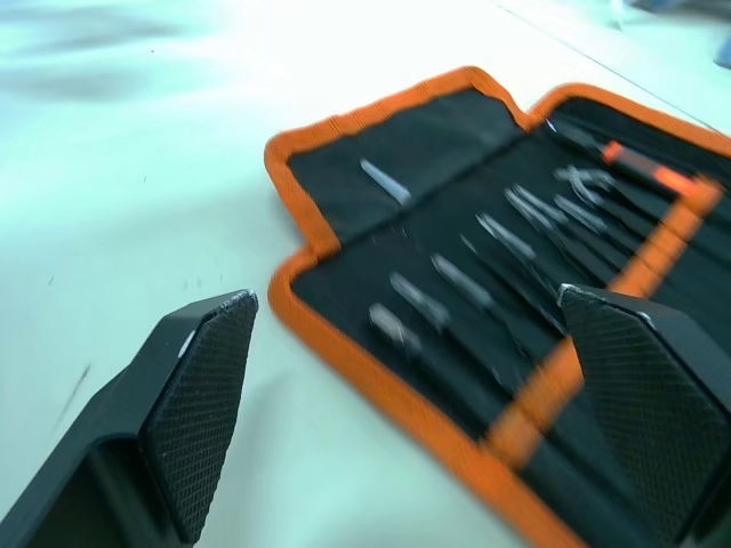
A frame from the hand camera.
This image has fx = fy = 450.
Q1. I want to know how far the point at x=695, y=163 is from the camera. [millimetres] Number only.
A1. 216

Q2. What's the distance to the point at x=395, y=475 from the camera position? [millimetres] Number only.
A2. 112

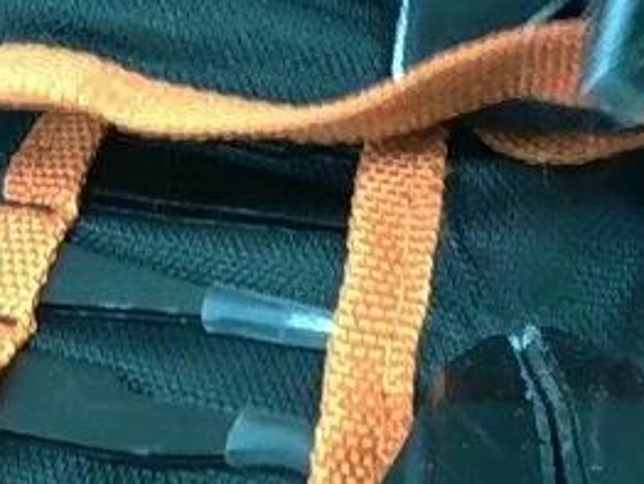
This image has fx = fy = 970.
Q3. I want to know how far the point at x=261, y=303 is from the camera. [millimetres] Number only.
A3. 108

Q4. What's the distance to the point at x=224, y=453 from the camera position? [millimetres] Number only.
A4. 103

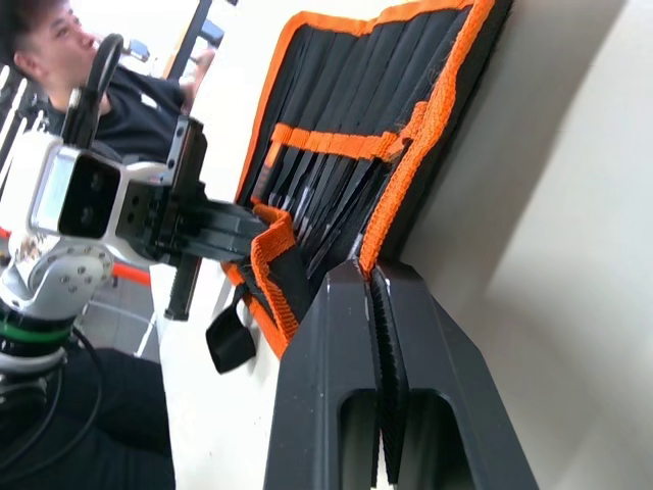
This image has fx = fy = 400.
Q5. I want to know how far the point at x=272, y=344 is from the camera. [millimetres] Number only.
A5. 187

Q6. What's the distance to the point at x=585, y=89 from the camera position? [millimetres] Number only.
A6. 102

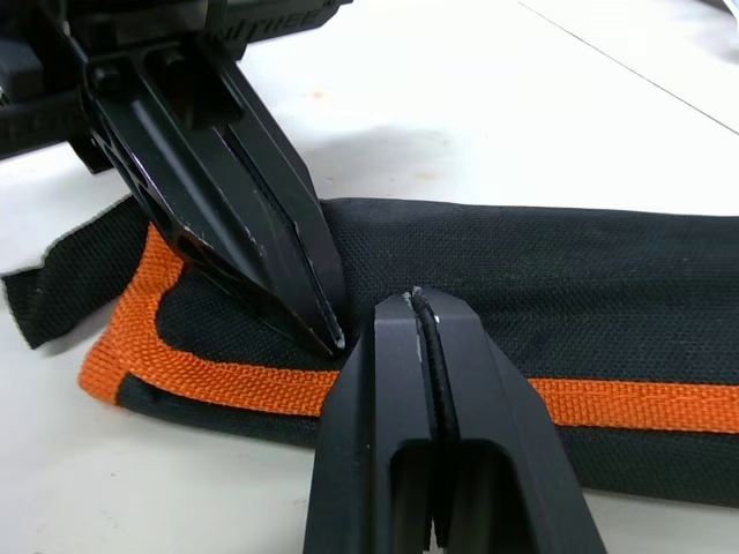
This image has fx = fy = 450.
Q7. I want to know how far the point at x=524, y=270 is from the camera. [millimetres] Number only.
A7. 111

Q8. What's the distance to the point at x=396, y=274 from the camera position? [millimetres] Number only.
A8. 111

